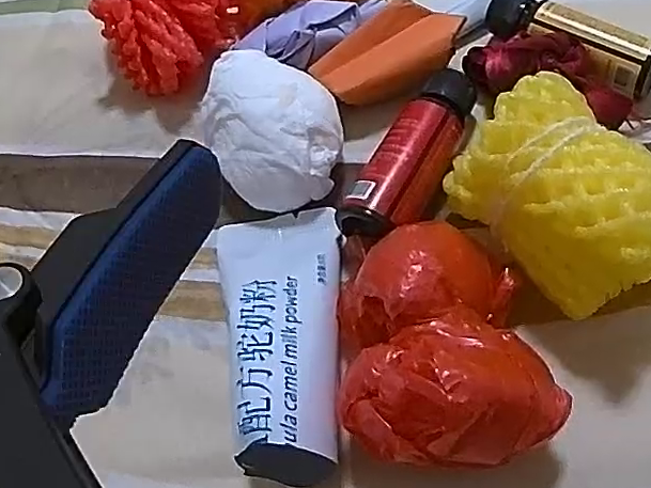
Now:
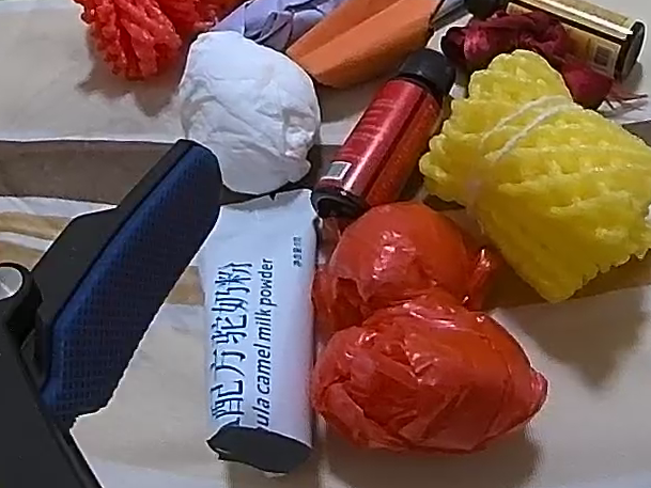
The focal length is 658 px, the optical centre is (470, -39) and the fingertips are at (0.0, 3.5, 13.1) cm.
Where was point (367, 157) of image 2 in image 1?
[391, 176]
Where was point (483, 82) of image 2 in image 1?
[509, 104]
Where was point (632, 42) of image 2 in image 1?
out of view
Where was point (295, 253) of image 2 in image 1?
[319, 271]
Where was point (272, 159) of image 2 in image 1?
[295, 177]
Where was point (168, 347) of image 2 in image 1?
[190, 364]
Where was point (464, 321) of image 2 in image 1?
[490, 339]
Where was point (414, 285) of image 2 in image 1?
[440, 304]
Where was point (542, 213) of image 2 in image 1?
[567, 232]
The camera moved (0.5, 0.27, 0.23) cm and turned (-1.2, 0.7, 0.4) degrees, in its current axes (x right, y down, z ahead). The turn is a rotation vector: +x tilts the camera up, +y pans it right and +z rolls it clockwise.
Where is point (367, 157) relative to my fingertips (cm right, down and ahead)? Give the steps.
In image 1: (391, 176)
Lens distortion: small
With the camera's turn undone = (391, 176) rotated by (1.2, -0.7, -0.4) degrees = (385, 162)
Parallax in x = 385 − 367 = 18 px
Pixels from centre = 385 − 470 = -85 px
Depth = (focal length × move right − pixels from centre × move ahead) ÷ parallax = (658 × 0.5 − (-85) × 0.23) ÷ 18 = (329 − (-19.55)) ÷ 18 = 348.55 ÷ 18 = 19.4 cm
Right of the camera ≈ -3.2 cm
Down from the camera ≈ 6.0 cm
Offset = (right, down, depth) − fingertips = (-3.2, 6.0, 19.4) − (0.0, 3.5, 13.1) = (-3.2, 2.5, 6.3) cm
Between the fingers? no
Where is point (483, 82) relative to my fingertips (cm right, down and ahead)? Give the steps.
In image 1: (509, 104)
Lens distortion: small
With the camera's turn undone = (509, 104) rotated by (1.2, -0.7, -0.4) degrees = (502, 89)
Parallax in x = 502 − 483 = 19 px
Pixels from centre = 502 − 470 = 32 px
Depth = (focal length × move right − pixels from centre × move ahead) ÷ parallax = (658 × 0.5 − 32 × 0.23) ÷ 19 = (329 − 7.36) ÷ 19 = 321.64 ÷ 19 = 16.9 cm
Right of the camera = (x − centre x) × depth ÷ focal length = (483 − 470) × 16.9 ÷ 658 = 0.3 cm
Down from the camera = (y − centre y) × depth ÷ focal length = (82 − (-39)) × 16.9 ÷ 658 = 3.1 cm
Offset = (right, down, depth) − fingertips = (0.3, 3.1, 16.9) − (0.0, 3.5, 13.1) = (0.3, -0.4, 3.8) cm
Between the fingers? no
